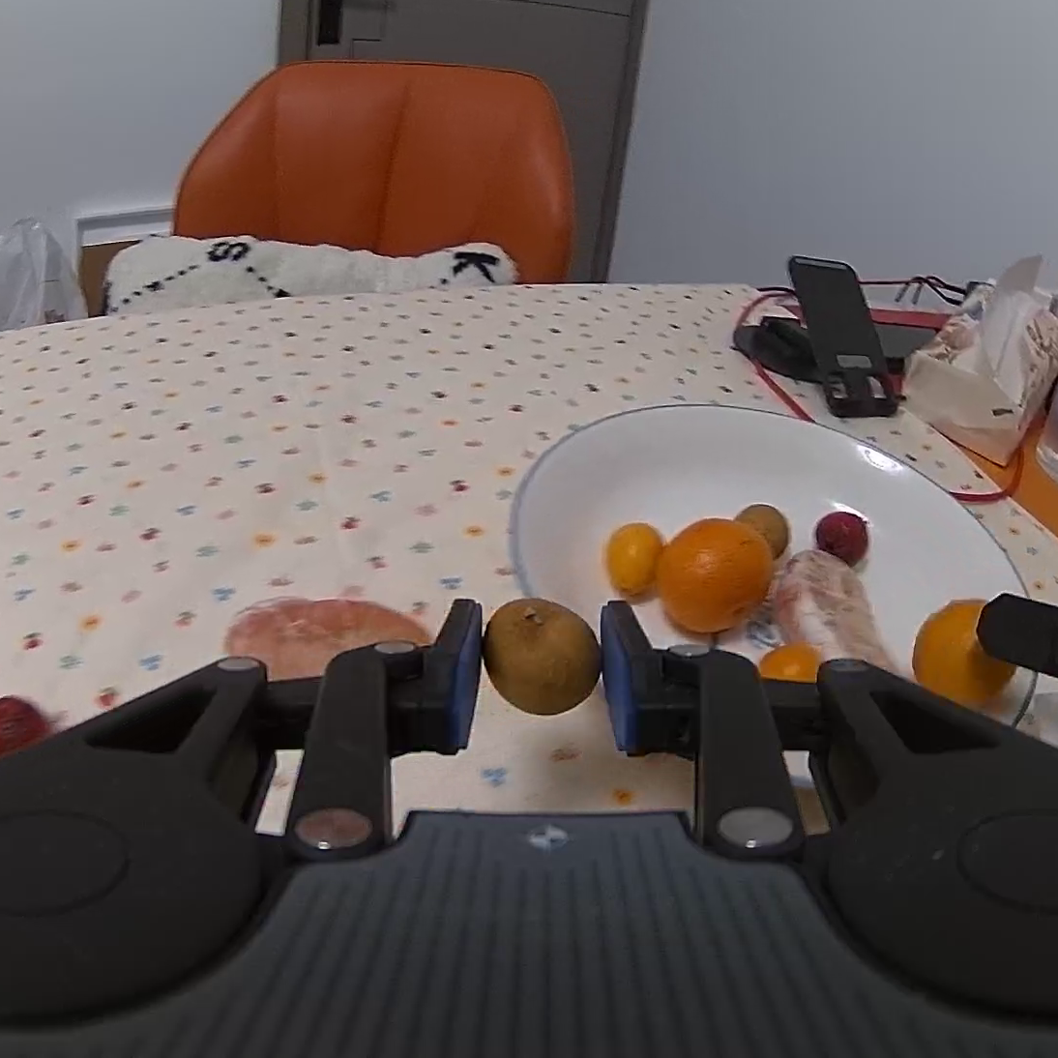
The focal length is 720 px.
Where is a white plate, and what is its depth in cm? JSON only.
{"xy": [667, 466], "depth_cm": 31.7}
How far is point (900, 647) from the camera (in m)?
0.254
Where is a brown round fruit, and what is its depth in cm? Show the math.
Pixel: (539, 649)
Endpoints: (542, 600), (542, 715)
Size in the image = 715 − 600 = 115 px
Real size ≈ 2.4 cm
Distance = focal length × real size / size in the image = 720 × 2.4 / 115 = 15.0 cm
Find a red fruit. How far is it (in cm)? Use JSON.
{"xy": [12, 723], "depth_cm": 16.2}
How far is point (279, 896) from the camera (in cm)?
5.0
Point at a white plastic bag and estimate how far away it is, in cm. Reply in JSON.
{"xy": [22, 279], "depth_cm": 118.2}
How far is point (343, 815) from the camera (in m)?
0.062
